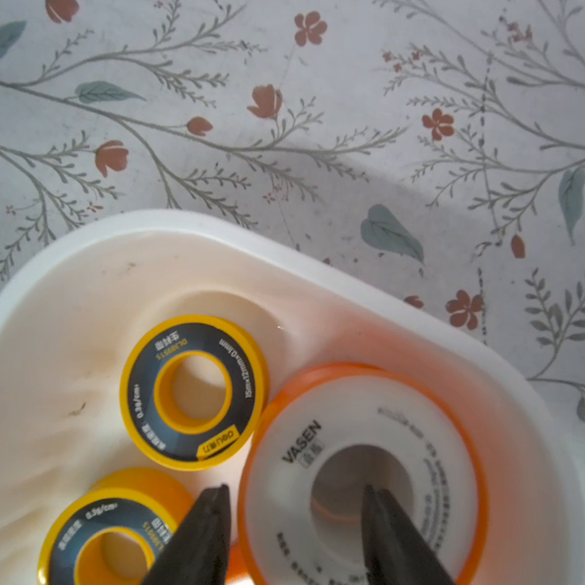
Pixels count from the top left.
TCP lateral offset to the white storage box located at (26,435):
Left by 8.6 centimetres
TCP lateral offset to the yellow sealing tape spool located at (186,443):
Left by 4.1 centimetres
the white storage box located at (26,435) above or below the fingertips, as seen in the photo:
Above
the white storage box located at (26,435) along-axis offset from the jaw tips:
2.2 centimetres
